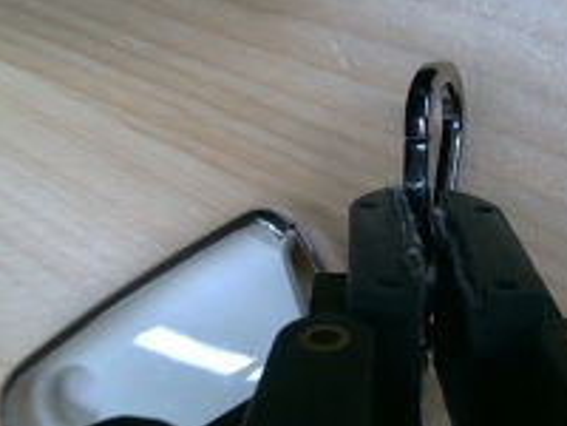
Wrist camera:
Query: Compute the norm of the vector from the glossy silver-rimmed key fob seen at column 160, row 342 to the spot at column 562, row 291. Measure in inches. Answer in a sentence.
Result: I'd say 3.3 inches.
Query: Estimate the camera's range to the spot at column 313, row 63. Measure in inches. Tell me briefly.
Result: Roughly 5.0 inches from the viewpoint.
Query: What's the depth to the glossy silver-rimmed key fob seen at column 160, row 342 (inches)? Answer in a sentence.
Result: It's roughly 5.2 inches from the lens.
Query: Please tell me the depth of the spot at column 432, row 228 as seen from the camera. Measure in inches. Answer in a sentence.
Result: Its depth is about 3.8 inches.
